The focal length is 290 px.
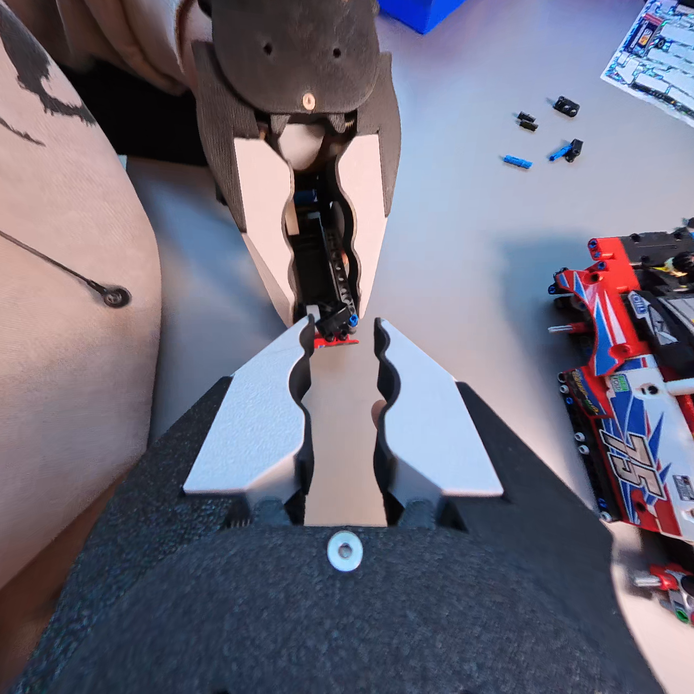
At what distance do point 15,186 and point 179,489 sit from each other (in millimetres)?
169

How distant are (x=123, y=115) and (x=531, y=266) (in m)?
0.336

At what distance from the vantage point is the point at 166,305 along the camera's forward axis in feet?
0.661

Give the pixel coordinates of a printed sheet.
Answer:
(654, 64)

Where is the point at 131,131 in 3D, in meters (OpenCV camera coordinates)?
(-0.164, -0.164, 0.221)

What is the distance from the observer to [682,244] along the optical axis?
192mm

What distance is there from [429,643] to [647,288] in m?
0.236

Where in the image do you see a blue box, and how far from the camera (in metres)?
(424, 10), 0.280 metres

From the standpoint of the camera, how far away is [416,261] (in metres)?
0.228

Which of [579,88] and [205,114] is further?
[579,88]

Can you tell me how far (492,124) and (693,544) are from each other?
1.135 feet

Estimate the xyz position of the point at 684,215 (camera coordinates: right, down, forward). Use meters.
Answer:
(0.306, -0.120, 0.264)

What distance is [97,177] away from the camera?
16.8cm

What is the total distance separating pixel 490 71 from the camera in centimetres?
29.7

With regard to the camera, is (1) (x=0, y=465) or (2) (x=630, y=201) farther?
(2) (x=630, y=201)

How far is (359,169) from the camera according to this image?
0.507 ft

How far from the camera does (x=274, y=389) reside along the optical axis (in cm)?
8.9

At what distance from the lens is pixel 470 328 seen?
8.50 inches

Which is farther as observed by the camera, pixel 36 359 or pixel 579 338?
pixel 579 338
